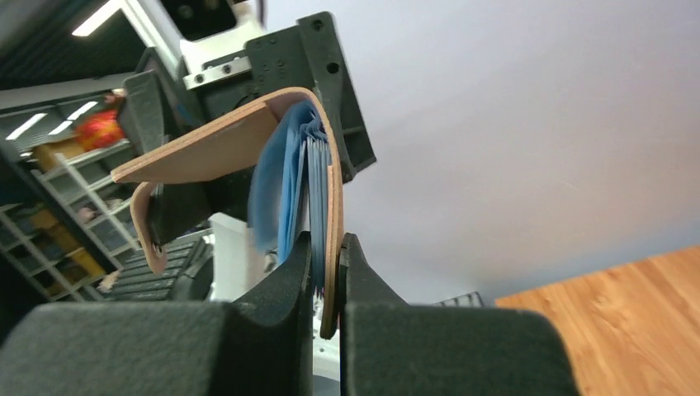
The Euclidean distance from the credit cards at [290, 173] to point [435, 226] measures 2.0 ft.
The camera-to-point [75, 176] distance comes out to 11.9 ft.
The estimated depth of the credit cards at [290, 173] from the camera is 0.4 ft.
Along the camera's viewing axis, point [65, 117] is 13.5 ft out.
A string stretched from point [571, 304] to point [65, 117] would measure 17.1 ft.
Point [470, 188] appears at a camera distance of 2.2 ft.
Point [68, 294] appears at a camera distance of 12.9 ft.
